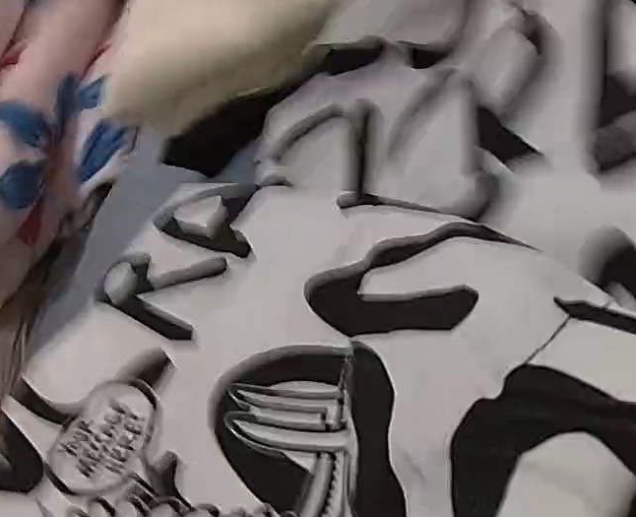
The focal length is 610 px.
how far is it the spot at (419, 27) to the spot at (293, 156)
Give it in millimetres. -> It comes to 90 mm.
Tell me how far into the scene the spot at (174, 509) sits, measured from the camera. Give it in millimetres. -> It's roughly 160 mm from the lens.
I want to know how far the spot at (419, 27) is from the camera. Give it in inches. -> 11.3 in.
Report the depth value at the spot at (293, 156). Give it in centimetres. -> Roughly 30.0 cm from the viewpoint.
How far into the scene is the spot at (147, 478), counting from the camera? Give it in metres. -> The spot at (147, 478) sits about 0.170 m away.
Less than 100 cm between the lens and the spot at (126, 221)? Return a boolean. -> True
